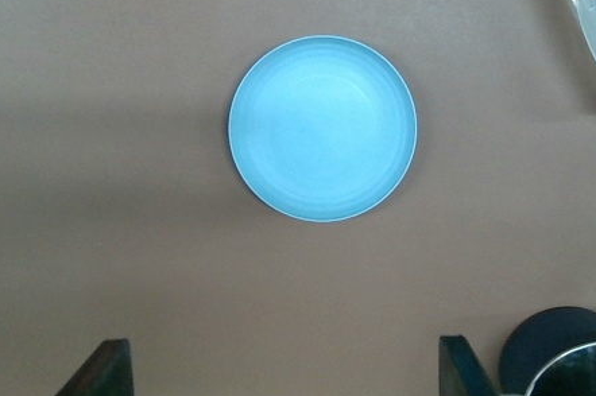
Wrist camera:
Moving straight along its axis, the tool tip reaches the level of the blue plate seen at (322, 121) after 41.5 centimetres.
Measured left/right from the fingertips, the blue plate sits 1.6 centimetres right.
